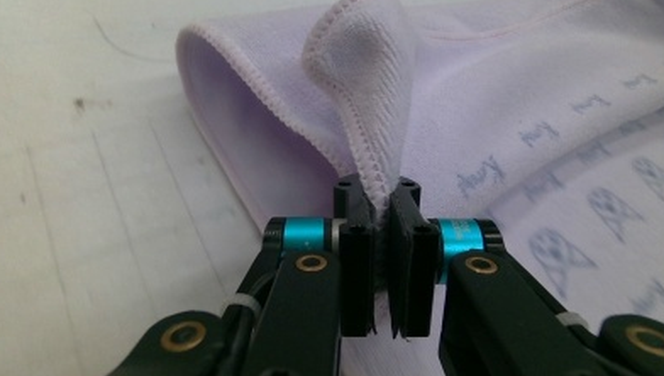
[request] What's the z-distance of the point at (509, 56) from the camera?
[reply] 19.1cm
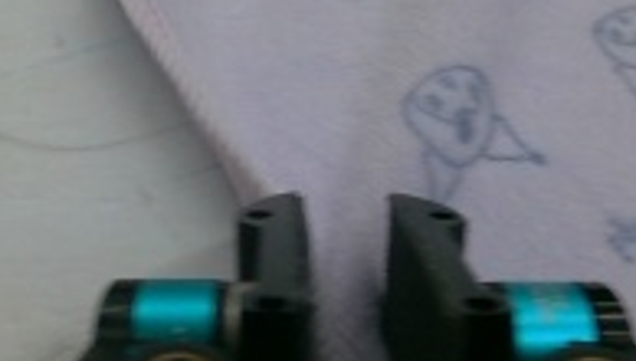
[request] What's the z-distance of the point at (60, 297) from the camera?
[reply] 10.7cm
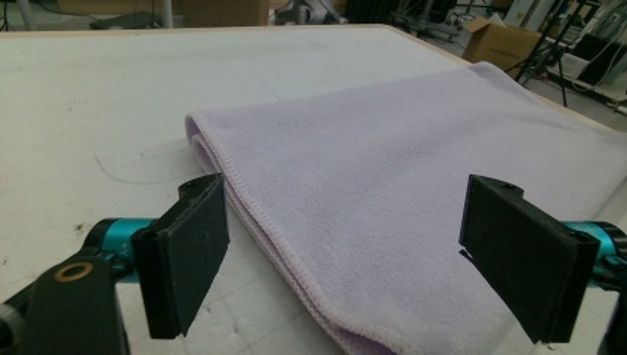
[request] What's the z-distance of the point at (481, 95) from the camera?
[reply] 36.1cm
